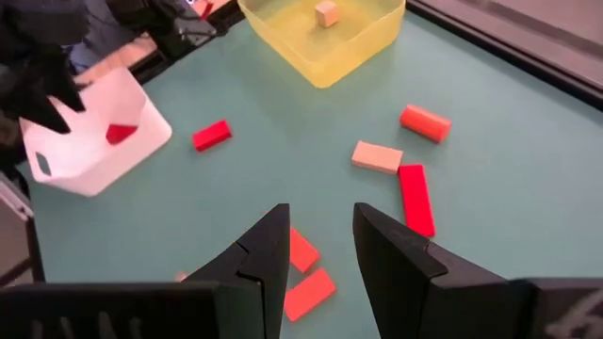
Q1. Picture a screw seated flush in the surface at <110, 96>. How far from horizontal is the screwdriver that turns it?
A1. 12 degrees.

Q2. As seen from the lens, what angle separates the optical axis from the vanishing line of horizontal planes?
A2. 59 degrees.

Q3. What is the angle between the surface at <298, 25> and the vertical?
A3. 89 degrees.

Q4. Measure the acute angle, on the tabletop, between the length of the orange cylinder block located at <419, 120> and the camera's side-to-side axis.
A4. 40 degrees.

